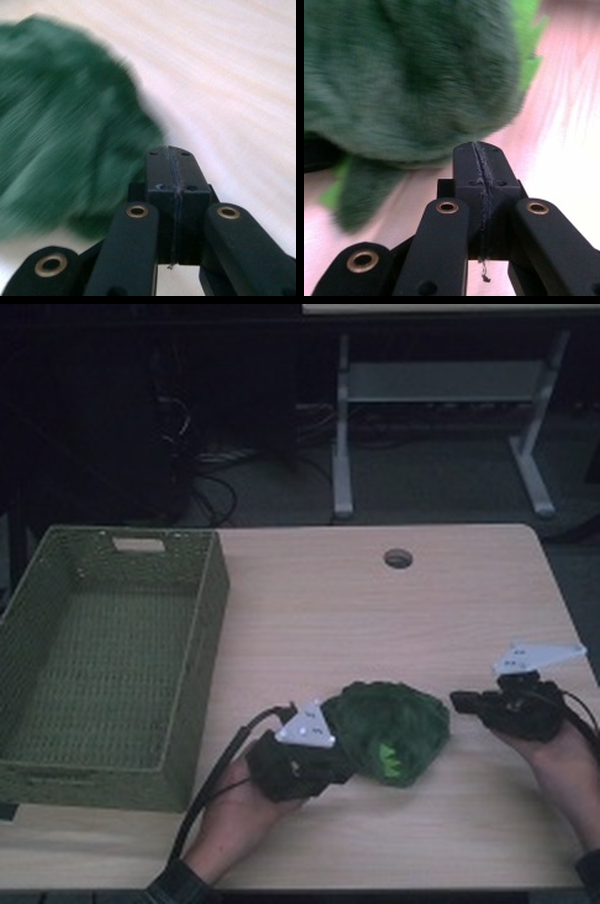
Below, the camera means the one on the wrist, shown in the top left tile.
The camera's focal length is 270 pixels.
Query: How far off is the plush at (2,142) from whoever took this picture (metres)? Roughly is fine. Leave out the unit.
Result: 0.12
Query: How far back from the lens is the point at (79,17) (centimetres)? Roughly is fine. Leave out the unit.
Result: 26
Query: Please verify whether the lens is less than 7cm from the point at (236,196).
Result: no
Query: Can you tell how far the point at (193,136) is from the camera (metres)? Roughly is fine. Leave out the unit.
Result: 0.18
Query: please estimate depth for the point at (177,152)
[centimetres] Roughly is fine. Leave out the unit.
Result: 10
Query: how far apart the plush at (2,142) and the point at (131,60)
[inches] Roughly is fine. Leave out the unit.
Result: 5
